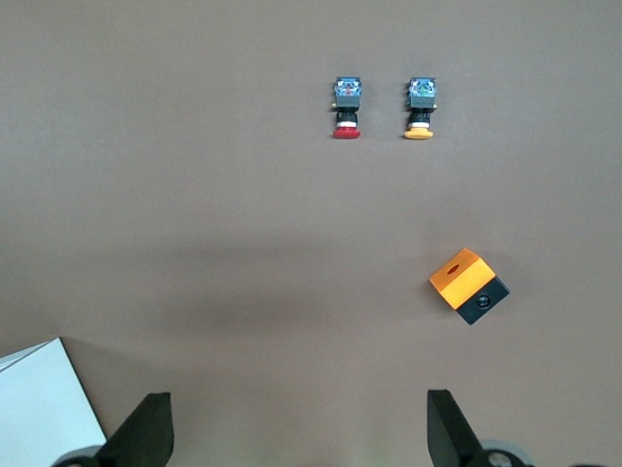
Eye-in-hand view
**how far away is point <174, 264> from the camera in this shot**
approximately 66.9 cm

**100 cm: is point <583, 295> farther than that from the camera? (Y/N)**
N

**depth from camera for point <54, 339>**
approximately 69.9 cm

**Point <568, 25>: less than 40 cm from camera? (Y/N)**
N

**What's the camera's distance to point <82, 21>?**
approximately 62.4 cm

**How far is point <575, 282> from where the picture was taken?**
approximately 62.8 cm

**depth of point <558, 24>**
approximately 57.6 cm

